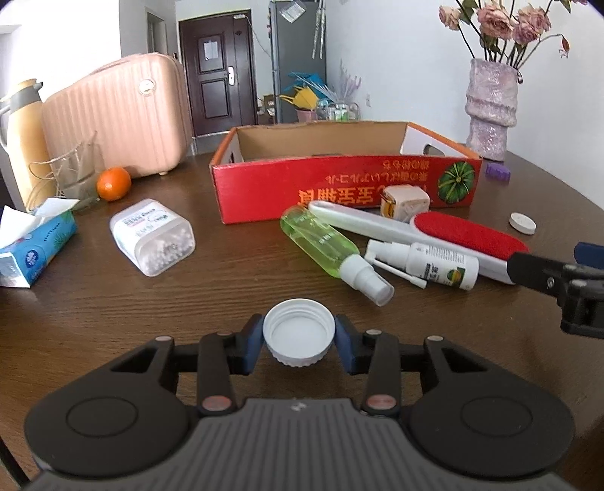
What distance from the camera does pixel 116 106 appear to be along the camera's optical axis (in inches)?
14.75

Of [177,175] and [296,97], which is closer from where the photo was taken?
[177,175]

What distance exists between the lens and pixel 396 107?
138.3 centimetres

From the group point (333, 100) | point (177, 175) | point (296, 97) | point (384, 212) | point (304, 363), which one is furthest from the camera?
point (296, 97)

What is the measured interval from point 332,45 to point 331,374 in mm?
2948

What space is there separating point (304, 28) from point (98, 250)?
3069 millimetres

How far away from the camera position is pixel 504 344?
0.163 m

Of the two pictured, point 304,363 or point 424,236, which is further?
point 424,236

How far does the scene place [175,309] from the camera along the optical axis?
210mm

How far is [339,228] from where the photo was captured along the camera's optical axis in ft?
0.969

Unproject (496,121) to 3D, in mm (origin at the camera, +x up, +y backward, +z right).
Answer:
(296, -475, 447)

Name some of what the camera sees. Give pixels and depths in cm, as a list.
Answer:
- dark wooden worktop [113,301]: 21.6 cm
- red cardboard box [340,185]: 29.9 cm
- green spray bottle [321,245]: 22.9 cm
- white cap [299,332]: 14.5 cm
- small white bottle [434,264]: 20.8 cm

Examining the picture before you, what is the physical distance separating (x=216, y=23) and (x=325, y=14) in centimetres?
228.6

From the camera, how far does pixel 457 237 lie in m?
0.226

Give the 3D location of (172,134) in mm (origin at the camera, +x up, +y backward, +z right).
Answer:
(211, -441, -230)

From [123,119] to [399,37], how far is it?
1.443 metres

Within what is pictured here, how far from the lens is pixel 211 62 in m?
3.667

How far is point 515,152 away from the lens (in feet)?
2.108
